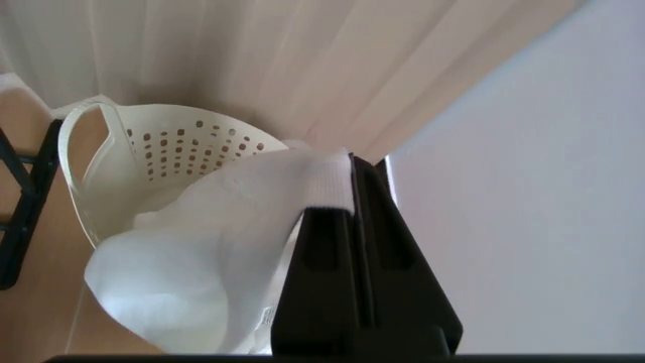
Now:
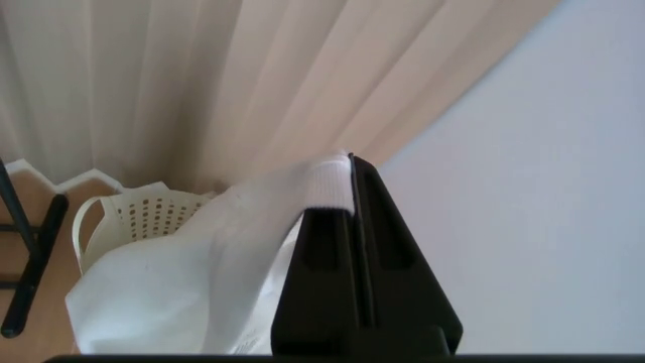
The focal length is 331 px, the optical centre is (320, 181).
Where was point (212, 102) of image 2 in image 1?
out of view
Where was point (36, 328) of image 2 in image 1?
[32, 279]
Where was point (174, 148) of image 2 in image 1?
[200, 60]
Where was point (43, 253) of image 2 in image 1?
[39, 189]
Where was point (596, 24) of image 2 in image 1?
out of view
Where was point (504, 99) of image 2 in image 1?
out of view
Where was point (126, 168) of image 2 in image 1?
[140, 88]
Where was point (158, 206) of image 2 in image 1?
[180, 131]
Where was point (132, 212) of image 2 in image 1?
[147, 137]
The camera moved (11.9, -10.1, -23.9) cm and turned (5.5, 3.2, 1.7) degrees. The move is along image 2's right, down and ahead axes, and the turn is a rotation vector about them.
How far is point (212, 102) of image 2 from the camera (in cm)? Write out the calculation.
Same point in image 1: out of view, so can't triangulate
Depth: about 84.3 cm
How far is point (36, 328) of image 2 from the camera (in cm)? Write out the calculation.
Same point in image 1: (32, 279)
Lens distortion: small
Without the rotation = (32, 279) rotated by (-5.5, -3.2, -1.7) degrees = (-10, 331)
Parallax in x = -10 - 36 = -46 px
Pixels from centre = -10 - 320 = -330 px
Depth = (focal length * move right - pixels from centre * move ahead) / parallax = (331 * 11.9 - (-330) * (-23.9)) / (-46) = (3938.9 - 7887) / (-46) = -3948.1 / (-46) = 85.8 cm
